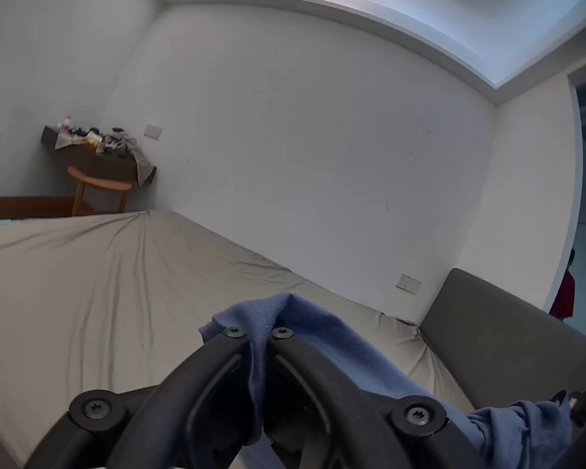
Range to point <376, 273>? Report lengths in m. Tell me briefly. Somewhere near 1.4 m.
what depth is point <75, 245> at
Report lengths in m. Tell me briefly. Close to 0.6 m.
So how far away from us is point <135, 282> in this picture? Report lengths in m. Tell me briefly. Around 0.6 m.
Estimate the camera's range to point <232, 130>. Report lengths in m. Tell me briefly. Around 1.4 m.
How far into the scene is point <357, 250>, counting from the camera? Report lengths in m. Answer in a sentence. I'd estimate 1.4 m.
